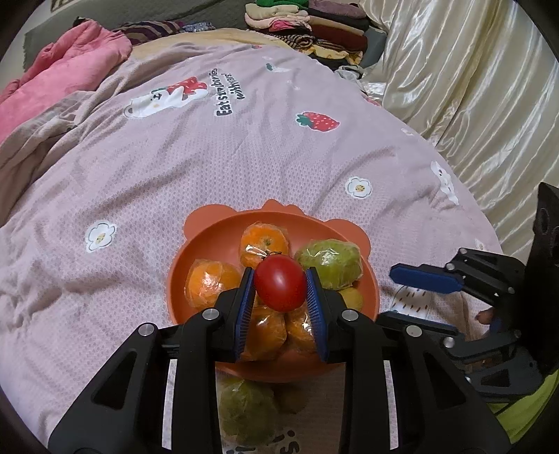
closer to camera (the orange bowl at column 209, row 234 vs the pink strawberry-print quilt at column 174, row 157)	The orange bowl
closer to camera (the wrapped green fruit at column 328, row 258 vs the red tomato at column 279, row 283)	The red tomato
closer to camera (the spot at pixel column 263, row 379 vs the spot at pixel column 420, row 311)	The spot at pixel column 263, row 379
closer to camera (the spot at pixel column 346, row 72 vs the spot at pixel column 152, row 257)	The spot at pixel column 152, row 257
